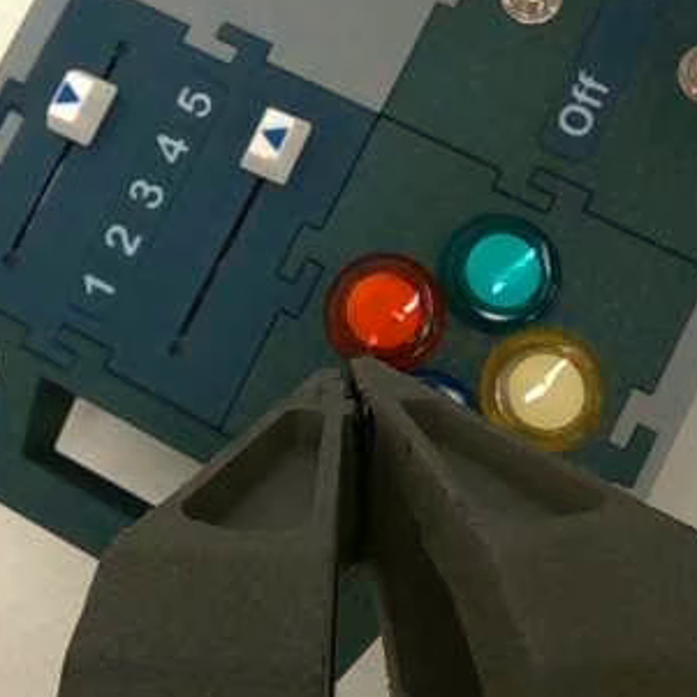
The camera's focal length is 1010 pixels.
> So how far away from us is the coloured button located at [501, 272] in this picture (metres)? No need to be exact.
0.27 metres
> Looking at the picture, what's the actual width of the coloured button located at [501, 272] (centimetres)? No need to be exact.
3 centimetres
